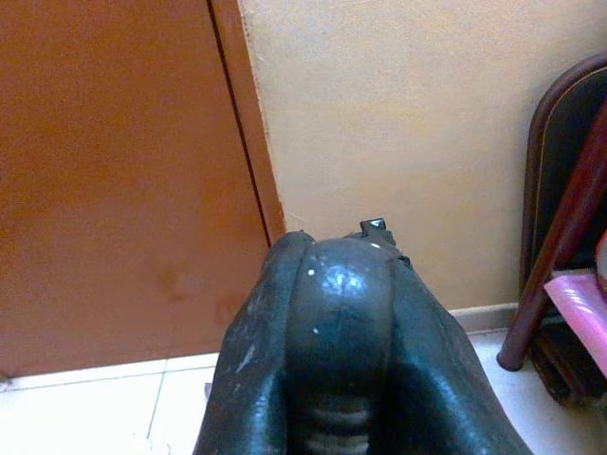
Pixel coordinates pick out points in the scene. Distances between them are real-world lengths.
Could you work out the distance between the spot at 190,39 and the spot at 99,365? Around 33.8 in.
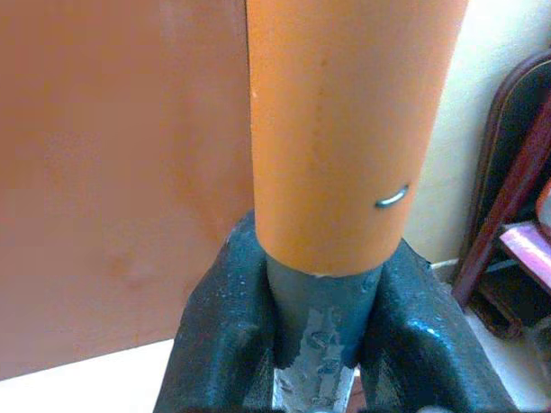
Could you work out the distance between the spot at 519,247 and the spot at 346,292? Around 30.9 in.
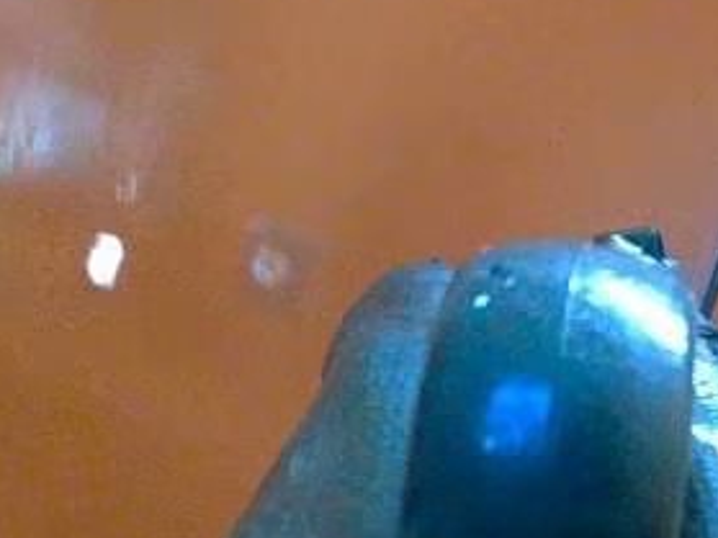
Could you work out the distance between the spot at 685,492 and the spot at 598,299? Around 0.5 in.
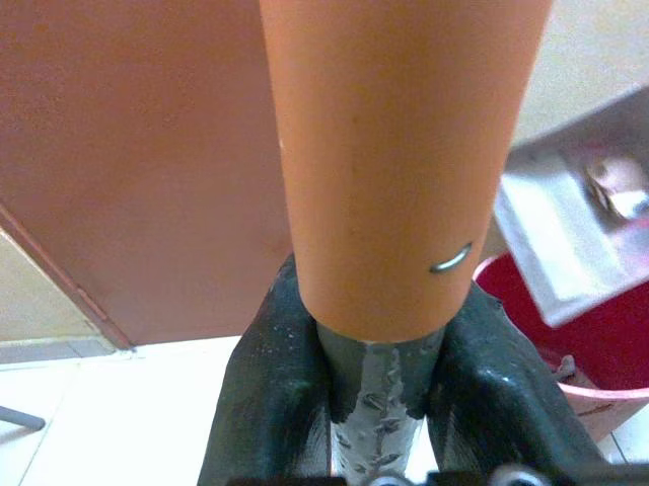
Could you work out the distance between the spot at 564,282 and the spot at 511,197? Around 5.3 in.
